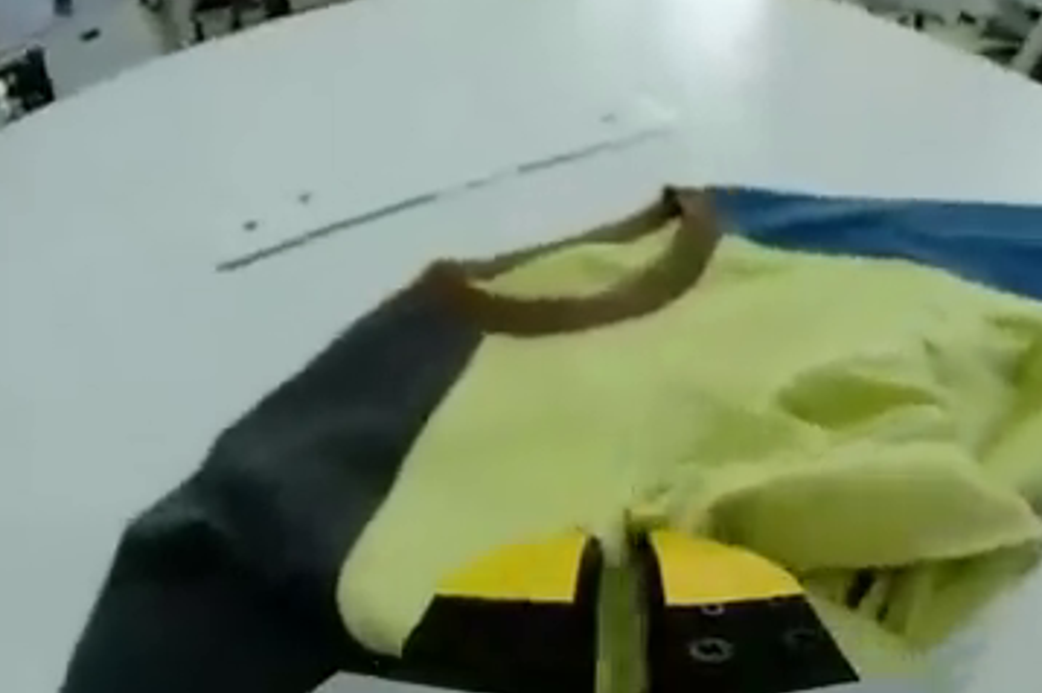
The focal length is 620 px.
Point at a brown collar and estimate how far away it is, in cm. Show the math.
Location: (461, 280)
Endpoints: (464, 312), (720, 233)
Size in pixels = sqrt((720 - 464)**2 + (312 - 233)**2) = 268 px
Real size ~ 11.4 cm
Distance from the camera = focal length * real size / size in pixels = 620 * 11.4 / 268 = 26.4 cm
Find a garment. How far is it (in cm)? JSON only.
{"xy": [350, 478], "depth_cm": 17.1}
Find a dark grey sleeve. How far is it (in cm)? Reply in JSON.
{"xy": [216, 624], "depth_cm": 12.7}
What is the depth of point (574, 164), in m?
0.342
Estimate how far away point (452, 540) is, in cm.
14.9
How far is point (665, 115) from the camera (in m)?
0.396
